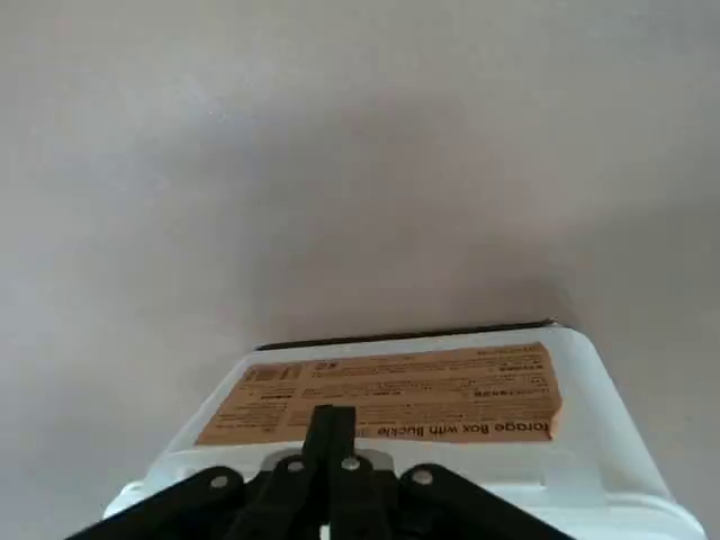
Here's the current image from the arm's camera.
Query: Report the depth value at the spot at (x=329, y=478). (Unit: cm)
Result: That's 11.4 cm.
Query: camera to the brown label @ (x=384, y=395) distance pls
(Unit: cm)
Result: 19.0 cm, roughly.
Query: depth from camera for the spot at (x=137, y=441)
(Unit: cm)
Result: About 33.9 cm from the camera.
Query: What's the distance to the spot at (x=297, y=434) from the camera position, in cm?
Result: 17.6 cm from the camera.
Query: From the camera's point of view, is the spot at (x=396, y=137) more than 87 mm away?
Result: Yes.
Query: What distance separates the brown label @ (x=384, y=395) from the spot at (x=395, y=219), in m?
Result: Looks like 0.083 m.
